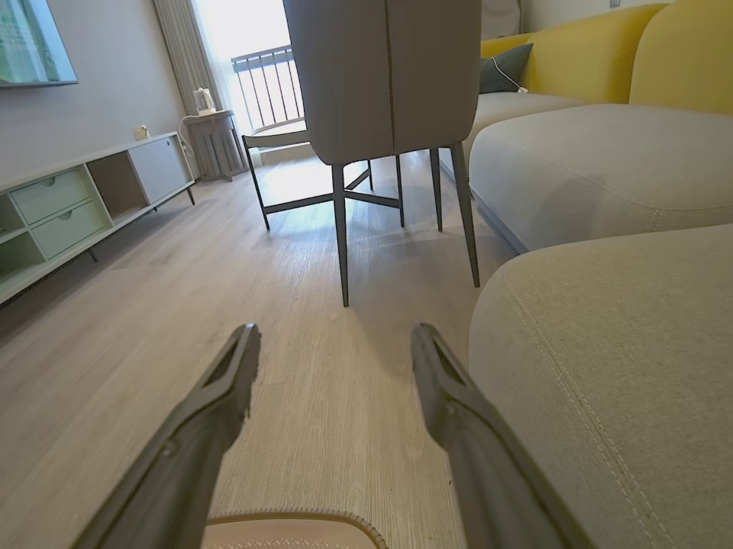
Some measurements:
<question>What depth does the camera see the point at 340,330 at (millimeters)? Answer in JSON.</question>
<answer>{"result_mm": 1021}</answer>
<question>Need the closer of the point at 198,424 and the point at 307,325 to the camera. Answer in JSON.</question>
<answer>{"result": "point at 198,424"}</answer>
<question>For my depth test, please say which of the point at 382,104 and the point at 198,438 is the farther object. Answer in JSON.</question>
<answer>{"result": "point at 382,104"}</answer>
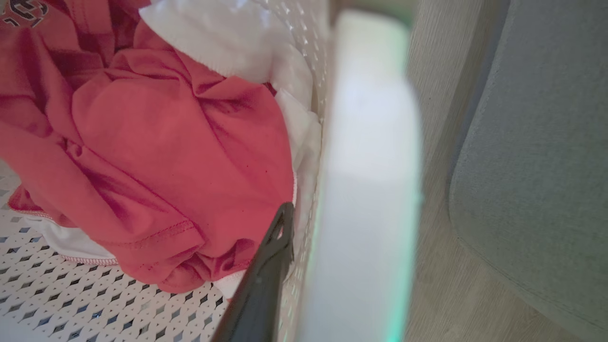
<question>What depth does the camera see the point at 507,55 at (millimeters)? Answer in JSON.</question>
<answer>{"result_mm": 242}</answer>
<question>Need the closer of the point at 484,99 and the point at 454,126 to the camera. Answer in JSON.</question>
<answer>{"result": "point at 484,99"}</answer>
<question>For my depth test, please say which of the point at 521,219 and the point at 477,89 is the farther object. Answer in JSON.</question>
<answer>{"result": "point at 477,89"}</answer>
